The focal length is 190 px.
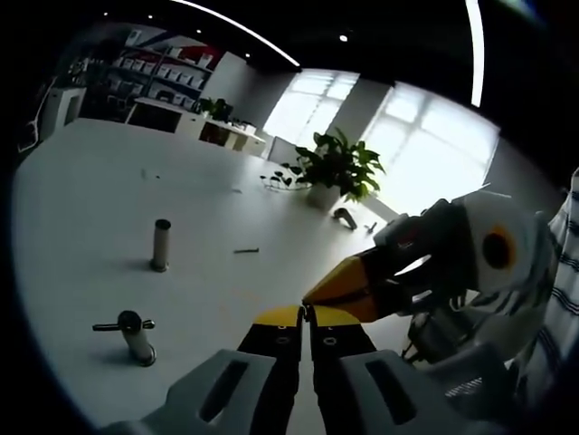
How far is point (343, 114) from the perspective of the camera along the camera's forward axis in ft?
8.63

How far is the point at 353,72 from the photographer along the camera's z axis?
8.603 ft

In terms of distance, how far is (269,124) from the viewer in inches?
150.88

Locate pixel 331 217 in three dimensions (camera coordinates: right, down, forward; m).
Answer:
(0.124, -0.016, 0.827)

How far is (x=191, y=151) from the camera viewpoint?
0.63m

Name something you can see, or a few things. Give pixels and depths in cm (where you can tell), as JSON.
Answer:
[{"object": "leafy plant", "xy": [336, 164], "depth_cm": 78.7}, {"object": "cotter pin", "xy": [125, 323]}]

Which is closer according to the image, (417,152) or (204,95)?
(417,152)

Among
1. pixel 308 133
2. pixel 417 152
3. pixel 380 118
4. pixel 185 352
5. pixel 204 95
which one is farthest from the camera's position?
pixel 204 95

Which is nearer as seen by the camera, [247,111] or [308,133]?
[308,133]

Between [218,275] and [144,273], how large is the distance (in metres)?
0.11

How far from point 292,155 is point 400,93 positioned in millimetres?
2063

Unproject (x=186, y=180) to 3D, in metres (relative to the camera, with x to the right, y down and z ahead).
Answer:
(-0.299, -0.104, 0.418)

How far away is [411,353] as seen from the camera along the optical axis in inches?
45.25

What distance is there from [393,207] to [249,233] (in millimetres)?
2259

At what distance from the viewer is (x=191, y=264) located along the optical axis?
0.23 metres

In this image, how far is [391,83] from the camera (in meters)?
2.14

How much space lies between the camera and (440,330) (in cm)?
98.5

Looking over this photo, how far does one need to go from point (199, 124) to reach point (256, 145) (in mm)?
1089
